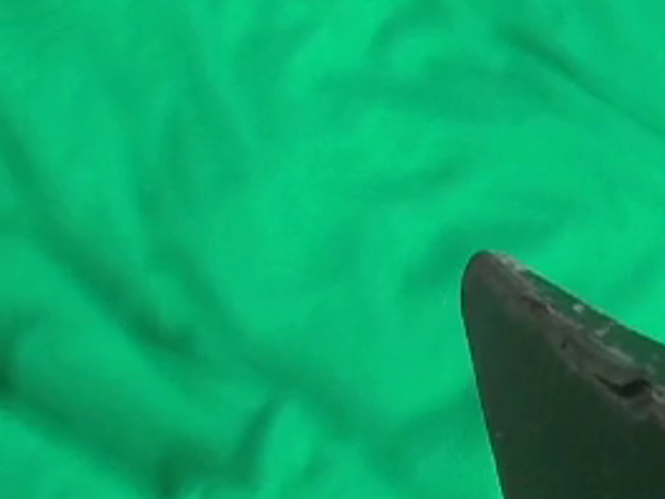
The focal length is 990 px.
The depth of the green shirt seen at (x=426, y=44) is 37.3 cm.
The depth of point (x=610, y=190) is 37.7 cm.
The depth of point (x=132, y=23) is 35.8 cm.
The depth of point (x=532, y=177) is 37.3 cm.
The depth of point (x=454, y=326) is 37.0 cm.
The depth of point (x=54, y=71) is 35.1 cm.
